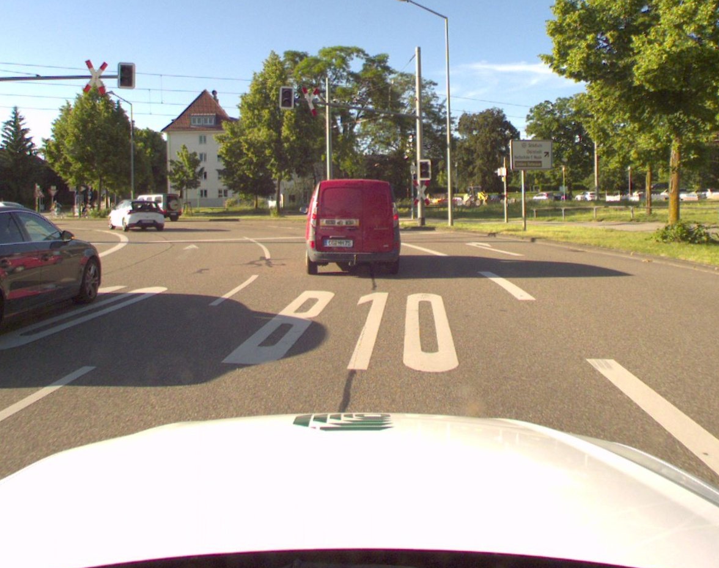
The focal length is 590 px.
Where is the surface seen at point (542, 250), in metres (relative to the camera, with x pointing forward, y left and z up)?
(15.83, -4.72, 0.91)

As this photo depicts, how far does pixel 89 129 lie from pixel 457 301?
155ft

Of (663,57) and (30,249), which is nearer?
(30,249)

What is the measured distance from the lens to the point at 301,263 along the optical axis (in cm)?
1280

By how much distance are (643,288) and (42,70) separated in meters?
21.0

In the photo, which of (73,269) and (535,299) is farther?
(535,299)

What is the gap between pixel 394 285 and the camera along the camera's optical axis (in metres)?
9.71

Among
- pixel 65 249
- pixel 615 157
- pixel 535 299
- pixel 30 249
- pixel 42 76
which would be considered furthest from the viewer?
pixel 615 157

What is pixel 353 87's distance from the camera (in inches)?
1688

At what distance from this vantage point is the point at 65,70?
20.9 meters

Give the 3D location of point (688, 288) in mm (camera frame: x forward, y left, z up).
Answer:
(9435, -5003, -16)

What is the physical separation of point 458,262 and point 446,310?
5498mm

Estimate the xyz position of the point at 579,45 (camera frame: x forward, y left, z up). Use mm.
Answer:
(15785, -6010, 6479)

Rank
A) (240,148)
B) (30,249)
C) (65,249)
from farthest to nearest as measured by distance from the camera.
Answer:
(240,148)
(65,249)
(30,249)

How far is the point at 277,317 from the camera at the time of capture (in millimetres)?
7357

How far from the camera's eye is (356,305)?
808cm

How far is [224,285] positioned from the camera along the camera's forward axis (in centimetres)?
971

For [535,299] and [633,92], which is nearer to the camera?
[535,299]

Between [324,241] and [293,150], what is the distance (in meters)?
29.6

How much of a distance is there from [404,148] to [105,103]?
26552 mm

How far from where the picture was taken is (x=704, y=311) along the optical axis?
7713mm

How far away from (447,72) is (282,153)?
1642cm

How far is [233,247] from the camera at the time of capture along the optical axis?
17.0 metres
